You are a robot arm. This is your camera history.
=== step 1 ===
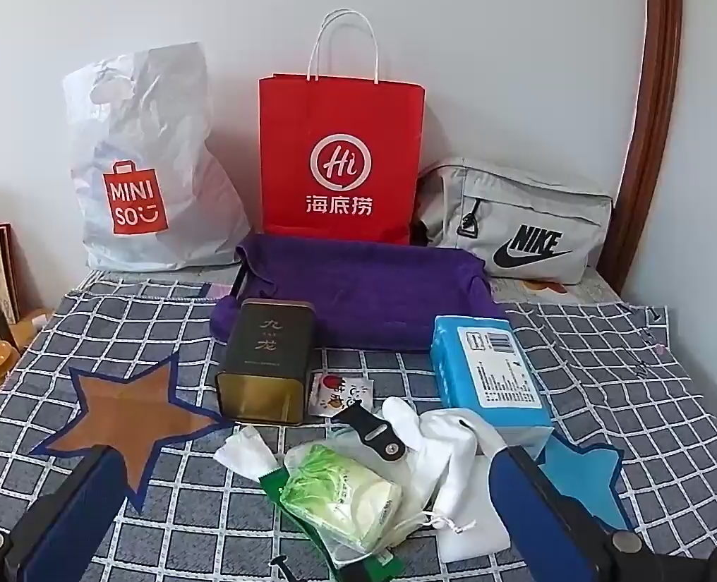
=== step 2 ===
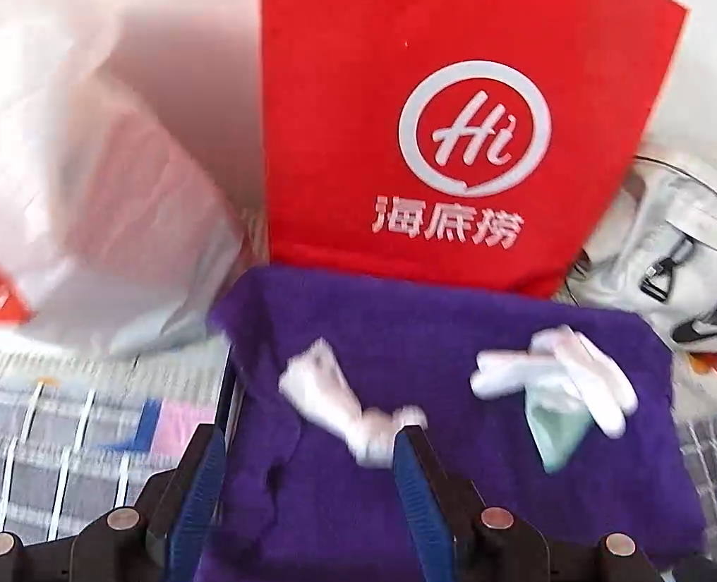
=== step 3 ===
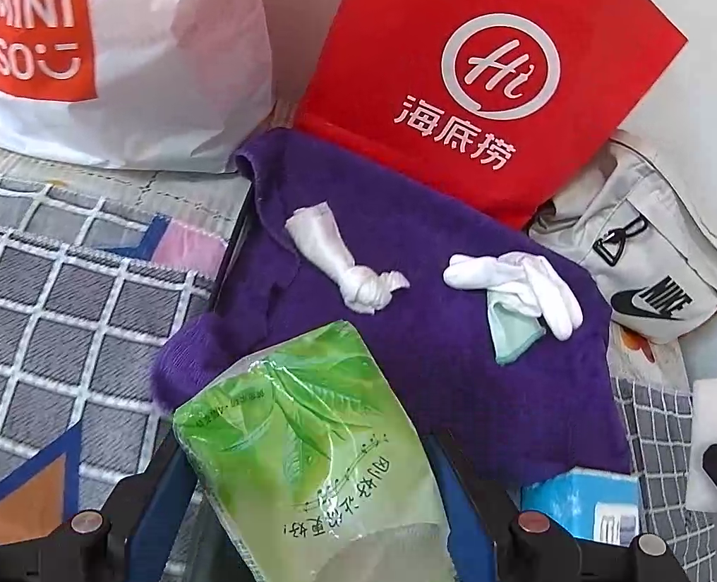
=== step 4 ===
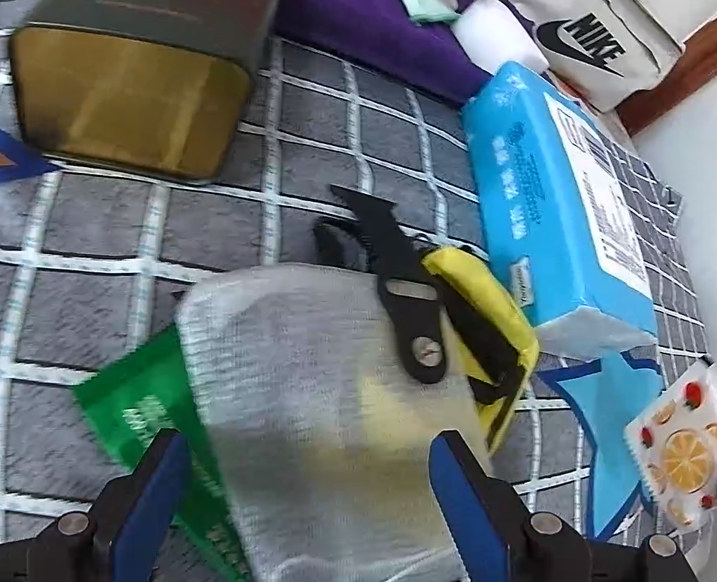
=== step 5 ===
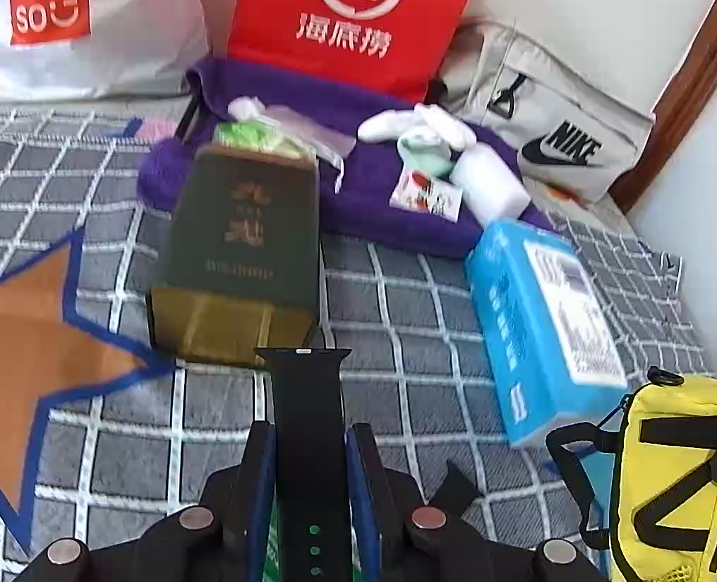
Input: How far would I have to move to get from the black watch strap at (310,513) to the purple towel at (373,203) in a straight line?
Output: Roughly 23.2 cm.
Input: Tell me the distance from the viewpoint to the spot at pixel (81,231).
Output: Roughly 24.3 cm.
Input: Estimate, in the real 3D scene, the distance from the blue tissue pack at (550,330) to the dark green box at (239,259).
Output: Roughly 18.7 cm.
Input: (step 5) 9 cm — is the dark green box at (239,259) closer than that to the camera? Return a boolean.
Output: False
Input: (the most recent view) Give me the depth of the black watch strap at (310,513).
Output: Roughly 10.8 cm.
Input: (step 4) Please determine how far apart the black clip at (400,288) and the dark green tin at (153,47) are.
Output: Roughly 10.8 cm.
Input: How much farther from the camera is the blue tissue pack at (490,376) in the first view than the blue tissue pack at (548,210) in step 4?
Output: 20.7 cm.
